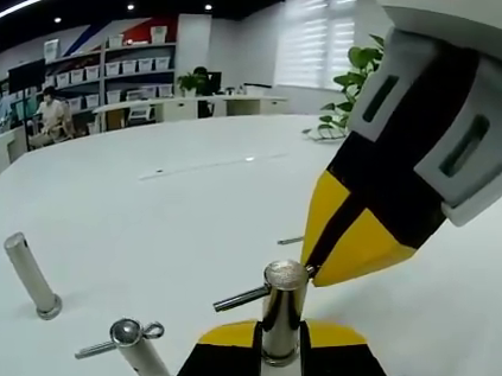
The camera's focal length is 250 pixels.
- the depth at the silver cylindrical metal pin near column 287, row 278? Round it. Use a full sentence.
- The silver cylindrical metal pin near column 287, row 278 lies at roughly 11 cm from the camera.
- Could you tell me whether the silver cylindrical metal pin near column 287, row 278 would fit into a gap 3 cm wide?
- Yep
